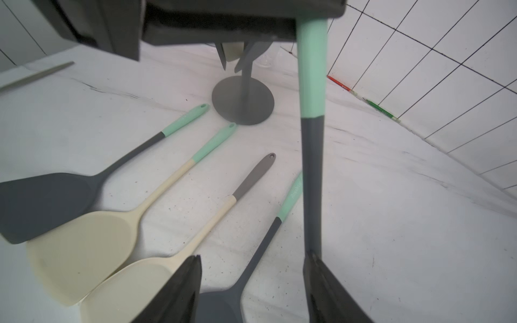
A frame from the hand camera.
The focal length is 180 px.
Prompt: my fingertips and the spatula @ x=76, y=255: how far apart?
Response: Approximately 9.9 inches

Prompt: Gripper needs to face the handle @ x=196, y=111. What's the shift across and up/down?
Response: Left: 4.5 inches; up: 0.4 inches

Prompt: How much farther forward along the gripper's pointing direction is the handle @ x=196, y=111 than the fingertips?
Response: Approximately 12.0 inches

